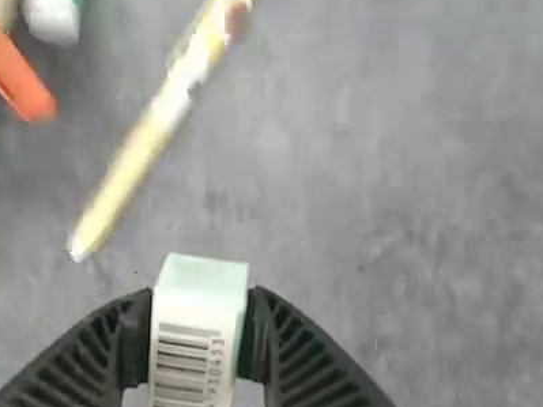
Q1. does the point at column 456, row 328 sit further than 70 cm away from the lens
A1. No

Q2. Tell me by how much the point at column 71, row 82 is farther from the camera than the barcoded stick located at column 185, row 391. Use centimetres. Reply in plain English.
A2. The depth of the point at column 71, row 82 minus the depth of the barcoded stick located at column 185, row 391 comes out to 14.0 cm.

Q3. Measure the point at column 463, row 298 to the barcoded stick located at column 185, row 391, straight line. Use centimetres. Reply in plain English.
A3. From the point at column 463, row 298 to the barcoded stick located at column 185, row 391 it is 19.2 cm.

Q4. Does the point at column 300, row 404 appear deeper in the image than the point at column 524, row 42?
A4. No

Q5. Which of the point at column 42, row 389 and the point at column 463, row 298 is at the front, depth-wise? Reply in plain English.
A5. Weighing the point at column 42, row 389 against the point at column 463, row 298 for camera distance, the nearer is the point at column 42, row 389.

